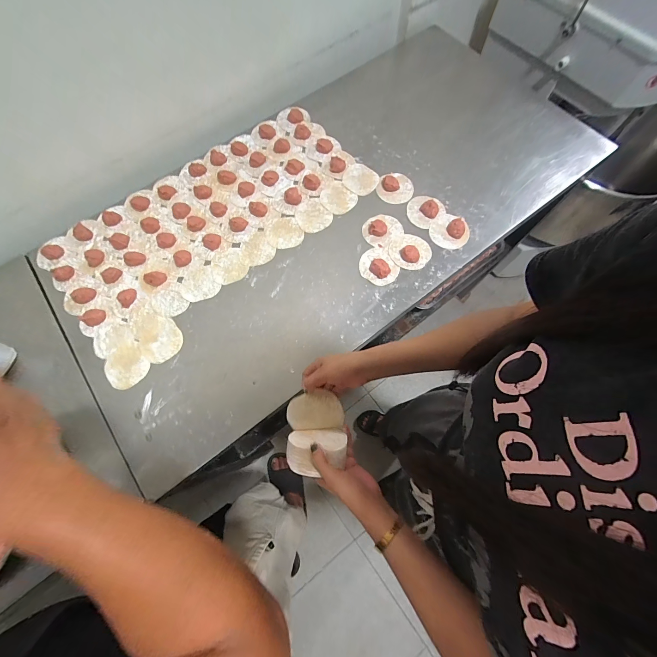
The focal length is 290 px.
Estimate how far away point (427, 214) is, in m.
0.623
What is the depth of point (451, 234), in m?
0.607
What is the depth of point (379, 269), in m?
0.583
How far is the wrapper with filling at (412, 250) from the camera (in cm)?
59.8
